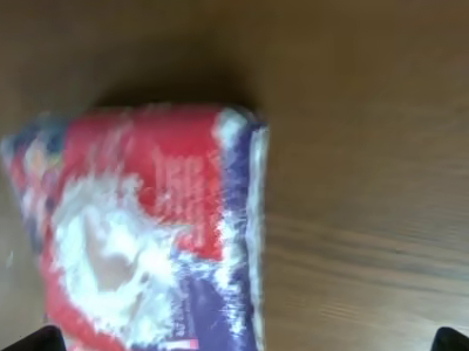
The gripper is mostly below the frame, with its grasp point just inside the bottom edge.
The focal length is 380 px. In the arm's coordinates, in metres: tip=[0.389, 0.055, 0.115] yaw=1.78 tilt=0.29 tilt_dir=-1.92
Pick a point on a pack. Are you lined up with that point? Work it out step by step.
Pack: at (142, 235)
Spot straight below the gripper: (301, 211)
Gap right in the picture ≈ -0.060 m
Gap up in the picture ≈ 0.003 m
Picture right, in the arm's axes = (cos(yaw), sin(yaw)) = (cos(1.78), sin(1.78)) = (-0.208, 0.978)
Picture up, in the arm's axes = (-sin(yaw), cos(yaw)) = (-0.978, -0.208)
Move = gap right × picture right + gap up × picture up = -0.060 × (-0.208, 0.978) + 0.003 × (-0.978, -0.208) = (0.010, -0.059) m
New position = tip + move = (0.389, 0.055) + (0.010, -0.059) = (0.399, -0.004) m
Distance to move = √(0.010² + (-0.059)²) = 0.060 m
Lined up (within 0.02 m)? 0.060 ≥ 0.02, so no
